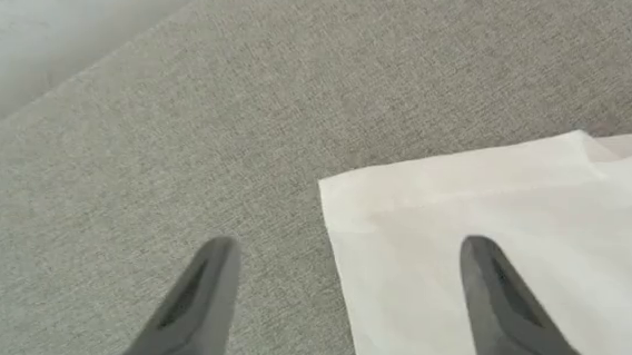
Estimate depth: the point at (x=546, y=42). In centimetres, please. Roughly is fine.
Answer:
21 cm.
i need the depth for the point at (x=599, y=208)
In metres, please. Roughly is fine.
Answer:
0.18 m.
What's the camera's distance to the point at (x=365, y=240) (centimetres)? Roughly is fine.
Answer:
21 cm.
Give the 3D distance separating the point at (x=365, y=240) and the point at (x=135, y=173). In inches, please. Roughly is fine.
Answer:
4 in.
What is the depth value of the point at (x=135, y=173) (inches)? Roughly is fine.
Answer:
10 in.
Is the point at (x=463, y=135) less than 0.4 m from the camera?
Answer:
Yep.
